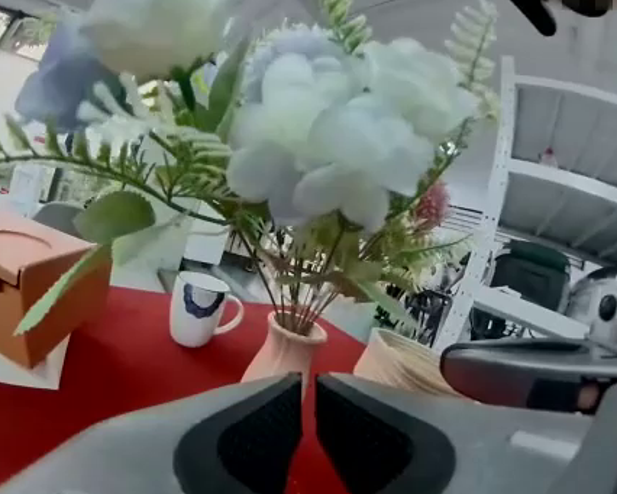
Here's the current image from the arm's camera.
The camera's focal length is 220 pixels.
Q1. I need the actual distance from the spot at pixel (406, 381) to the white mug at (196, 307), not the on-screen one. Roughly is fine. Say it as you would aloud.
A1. twelve inches

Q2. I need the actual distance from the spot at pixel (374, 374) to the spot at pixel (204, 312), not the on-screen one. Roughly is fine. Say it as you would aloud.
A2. ten inches

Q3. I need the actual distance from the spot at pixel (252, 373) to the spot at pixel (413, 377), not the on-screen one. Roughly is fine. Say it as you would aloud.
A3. eight inches

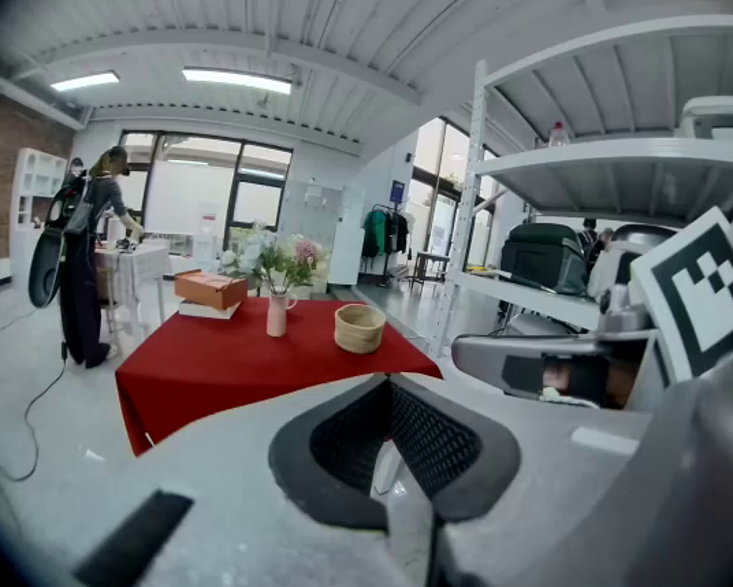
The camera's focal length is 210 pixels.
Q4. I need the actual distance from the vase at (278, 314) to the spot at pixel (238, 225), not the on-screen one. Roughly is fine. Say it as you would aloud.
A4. one hundred thirty inches

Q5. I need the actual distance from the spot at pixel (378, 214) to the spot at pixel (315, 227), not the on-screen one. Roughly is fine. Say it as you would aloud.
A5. forty-seven inches

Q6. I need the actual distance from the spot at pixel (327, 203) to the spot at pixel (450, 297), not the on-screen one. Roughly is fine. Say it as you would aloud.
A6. one hundred sixteen inches

